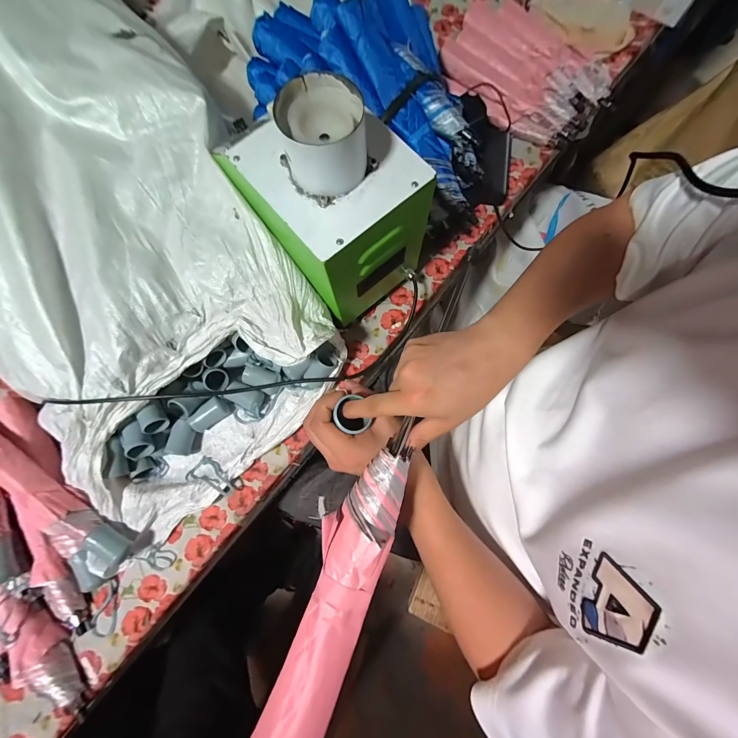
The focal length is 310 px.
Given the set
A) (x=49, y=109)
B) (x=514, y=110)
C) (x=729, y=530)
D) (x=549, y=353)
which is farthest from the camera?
(x=514, y=110)

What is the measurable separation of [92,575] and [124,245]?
1.574 ft

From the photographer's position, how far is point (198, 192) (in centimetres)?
48.0

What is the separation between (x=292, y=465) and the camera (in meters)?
0.53

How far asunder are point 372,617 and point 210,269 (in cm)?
124.5

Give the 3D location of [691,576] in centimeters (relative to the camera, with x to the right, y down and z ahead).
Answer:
(16.9, 10.9, 16.5)

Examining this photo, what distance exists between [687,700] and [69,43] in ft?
2.81

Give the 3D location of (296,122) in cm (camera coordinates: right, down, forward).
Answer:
(-7.3, -24.8, 31.6)

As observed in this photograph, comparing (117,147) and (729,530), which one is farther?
(117,147)

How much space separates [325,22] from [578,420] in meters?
0.66

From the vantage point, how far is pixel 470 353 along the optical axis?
269mm

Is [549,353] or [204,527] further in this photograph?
[204,527]

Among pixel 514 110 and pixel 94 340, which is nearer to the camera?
pixel 94 340

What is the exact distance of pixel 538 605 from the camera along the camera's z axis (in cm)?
29.8

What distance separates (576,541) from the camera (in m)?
0.23

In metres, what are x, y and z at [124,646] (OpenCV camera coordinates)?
(-0.364, 0.413, 0.468)

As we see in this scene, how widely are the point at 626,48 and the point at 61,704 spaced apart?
59.45 inches

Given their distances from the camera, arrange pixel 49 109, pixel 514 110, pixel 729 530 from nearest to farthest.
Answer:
pixel 729 530 < pixel 49 109 < pixel 514 110

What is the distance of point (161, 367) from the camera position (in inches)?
19.00

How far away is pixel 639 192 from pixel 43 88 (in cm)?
72.5

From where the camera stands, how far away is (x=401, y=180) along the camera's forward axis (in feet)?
1.18

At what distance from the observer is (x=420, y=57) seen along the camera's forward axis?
0.52 metres

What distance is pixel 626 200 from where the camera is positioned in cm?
31.4
